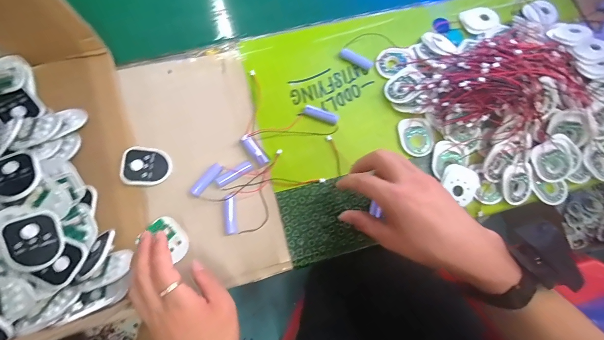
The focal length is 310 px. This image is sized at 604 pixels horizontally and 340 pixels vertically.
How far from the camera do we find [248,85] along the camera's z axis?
0.462 meters

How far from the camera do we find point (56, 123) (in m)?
0.396

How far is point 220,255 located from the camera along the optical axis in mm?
406

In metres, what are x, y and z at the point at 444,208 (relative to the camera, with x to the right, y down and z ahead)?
(0.136, 0.037, 0.295)

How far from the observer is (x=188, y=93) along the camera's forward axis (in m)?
0.463

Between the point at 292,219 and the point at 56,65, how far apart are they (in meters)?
0.403

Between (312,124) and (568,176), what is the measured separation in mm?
368

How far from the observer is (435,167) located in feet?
1.432

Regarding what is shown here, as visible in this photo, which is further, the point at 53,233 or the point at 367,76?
the point at 367,76

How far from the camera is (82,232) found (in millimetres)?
373

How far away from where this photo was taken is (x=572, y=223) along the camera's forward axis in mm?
1020

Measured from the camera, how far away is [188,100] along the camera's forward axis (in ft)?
1.514

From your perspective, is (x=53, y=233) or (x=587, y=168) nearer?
(x=53, y=233)

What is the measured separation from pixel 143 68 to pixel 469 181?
0.487 m

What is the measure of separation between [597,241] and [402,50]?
106.1 cm

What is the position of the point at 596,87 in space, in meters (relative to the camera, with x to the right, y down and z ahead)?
(0.423, -0.118, 0.433)

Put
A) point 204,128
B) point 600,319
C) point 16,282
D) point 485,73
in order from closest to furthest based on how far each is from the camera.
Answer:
point 16,282
point 485,73
point 204,128
point 600,319

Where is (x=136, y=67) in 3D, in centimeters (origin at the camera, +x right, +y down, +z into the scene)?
(-23.8, -14.8, 45.9)

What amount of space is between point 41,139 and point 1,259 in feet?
0.448

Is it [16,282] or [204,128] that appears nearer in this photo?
[16,282]

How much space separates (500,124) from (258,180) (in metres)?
0.339

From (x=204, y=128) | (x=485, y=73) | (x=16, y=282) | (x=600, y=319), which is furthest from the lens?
(x=600, y=319)

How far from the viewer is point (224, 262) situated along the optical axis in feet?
1.326
